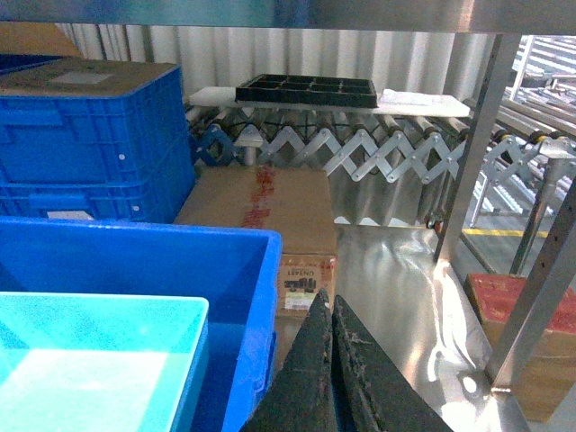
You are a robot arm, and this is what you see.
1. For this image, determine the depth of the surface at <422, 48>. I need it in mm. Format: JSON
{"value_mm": 1430}
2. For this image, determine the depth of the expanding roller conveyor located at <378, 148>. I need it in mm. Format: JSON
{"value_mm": 1066}
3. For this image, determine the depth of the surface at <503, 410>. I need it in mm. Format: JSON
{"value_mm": 674}
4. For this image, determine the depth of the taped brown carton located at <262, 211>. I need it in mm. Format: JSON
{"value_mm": 867}
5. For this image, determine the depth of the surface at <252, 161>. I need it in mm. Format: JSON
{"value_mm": 1082}
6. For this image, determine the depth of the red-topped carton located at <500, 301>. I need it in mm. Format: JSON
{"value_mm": 973}
